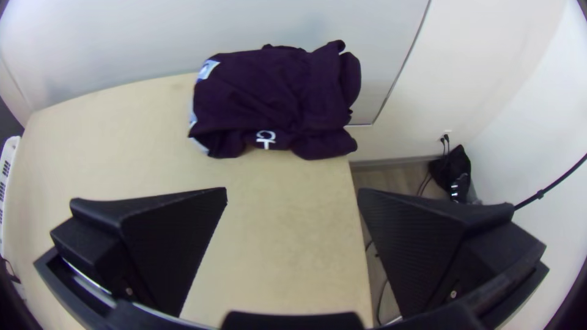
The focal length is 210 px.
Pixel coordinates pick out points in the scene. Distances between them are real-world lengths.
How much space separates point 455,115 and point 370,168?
0.603 meters

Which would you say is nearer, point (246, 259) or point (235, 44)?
point (246, 259)

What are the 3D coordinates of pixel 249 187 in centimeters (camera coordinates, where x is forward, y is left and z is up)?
(28.2, 6.1, -6.6)

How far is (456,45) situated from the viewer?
487 mm

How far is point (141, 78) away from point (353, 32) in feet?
2.107

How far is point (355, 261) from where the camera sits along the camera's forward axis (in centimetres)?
23.2

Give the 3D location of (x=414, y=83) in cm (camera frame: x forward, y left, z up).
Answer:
(64.5, -43.3, 20.4)

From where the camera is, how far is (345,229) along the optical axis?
256 mm

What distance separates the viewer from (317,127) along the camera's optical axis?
285mm

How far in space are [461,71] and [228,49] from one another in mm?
815

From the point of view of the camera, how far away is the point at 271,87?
284mm

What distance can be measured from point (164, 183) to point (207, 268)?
5.69 inches

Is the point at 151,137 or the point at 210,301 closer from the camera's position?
the point at 210,301

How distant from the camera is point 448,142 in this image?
103.4cm

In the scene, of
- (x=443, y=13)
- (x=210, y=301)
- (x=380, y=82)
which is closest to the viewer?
(x=210, y=301)

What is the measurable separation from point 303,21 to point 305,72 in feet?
0.802

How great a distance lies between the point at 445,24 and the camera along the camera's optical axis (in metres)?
0.430

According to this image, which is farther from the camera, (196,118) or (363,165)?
(363,165)

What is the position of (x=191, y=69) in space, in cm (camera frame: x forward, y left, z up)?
(52.6, 29.4, 20.1)

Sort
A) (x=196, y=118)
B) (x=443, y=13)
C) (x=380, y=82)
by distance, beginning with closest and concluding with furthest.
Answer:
(x=196, y=118)
(x=443, y=13)
(x=380, y=82)

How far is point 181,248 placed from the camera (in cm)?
6.1

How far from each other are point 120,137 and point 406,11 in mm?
728

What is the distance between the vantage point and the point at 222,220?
254 mm
